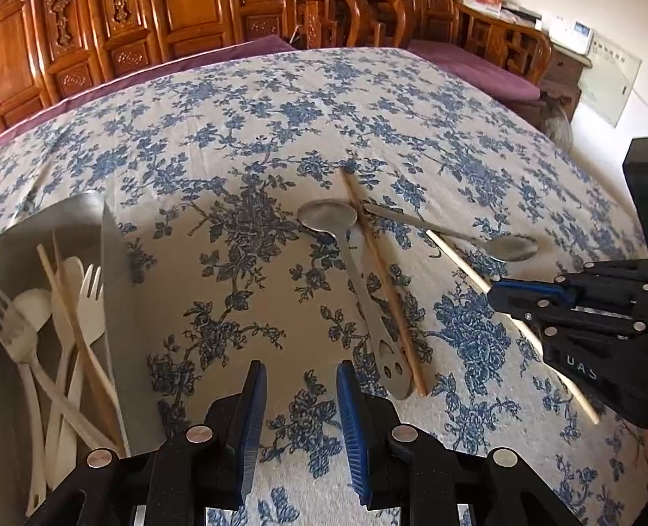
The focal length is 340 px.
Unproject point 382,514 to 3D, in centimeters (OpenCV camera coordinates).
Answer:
(3.1, 12.1, 12.8)

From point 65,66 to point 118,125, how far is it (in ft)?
2.917

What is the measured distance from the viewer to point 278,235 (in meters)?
0.241

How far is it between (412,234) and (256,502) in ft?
0.679

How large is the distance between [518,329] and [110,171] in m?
0.399

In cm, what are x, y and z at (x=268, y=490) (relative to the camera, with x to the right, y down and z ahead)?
(-2.6, 11.0, 13.4)

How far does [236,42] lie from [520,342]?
49.26 inches

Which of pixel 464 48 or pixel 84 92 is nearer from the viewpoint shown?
pixel 84 92

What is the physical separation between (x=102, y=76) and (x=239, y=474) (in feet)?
4.273

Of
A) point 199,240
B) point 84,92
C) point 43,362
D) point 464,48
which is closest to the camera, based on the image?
point 43,362

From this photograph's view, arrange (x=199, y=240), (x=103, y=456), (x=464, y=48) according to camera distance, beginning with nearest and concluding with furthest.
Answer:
(x=103, y=456)
(x=199, y=240)
(x=464, y=48)

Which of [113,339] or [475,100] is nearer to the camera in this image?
[113,339]

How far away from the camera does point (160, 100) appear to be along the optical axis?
41.4cm

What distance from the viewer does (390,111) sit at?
15.24 inches

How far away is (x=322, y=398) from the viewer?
0.167 m

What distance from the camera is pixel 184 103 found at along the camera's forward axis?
400mm

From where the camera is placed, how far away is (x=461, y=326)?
199 millimetres

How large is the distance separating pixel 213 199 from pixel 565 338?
0.264 meters

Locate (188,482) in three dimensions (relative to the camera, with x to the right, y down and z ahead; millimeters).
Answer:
(-28, 46, 56)

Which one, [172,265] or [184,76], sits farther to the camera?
[184,76]

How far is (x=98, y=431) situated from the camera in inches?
5.09

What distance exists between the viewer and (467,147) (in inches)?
13.62

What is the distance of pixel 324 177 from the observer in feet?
0.942
